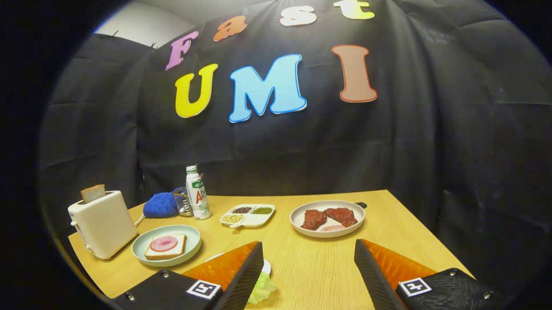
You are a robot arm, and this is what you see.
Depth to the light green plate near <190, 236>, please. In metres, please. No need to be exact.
0.42 metres or so.

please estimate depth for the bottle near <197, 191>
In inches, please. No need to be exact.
The camera is 23 inches from the bottle near <197, 191>.

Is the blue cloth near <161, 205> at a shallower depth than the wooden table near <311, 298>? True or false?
False.

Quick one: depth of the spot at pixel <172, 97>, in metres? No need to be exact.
Maybe 0.94 metres.

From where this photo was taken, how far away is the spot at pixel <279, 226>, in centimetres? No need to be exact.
Maybe 49 centimetres.

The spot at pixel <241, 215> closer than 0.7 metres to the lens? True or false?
True.

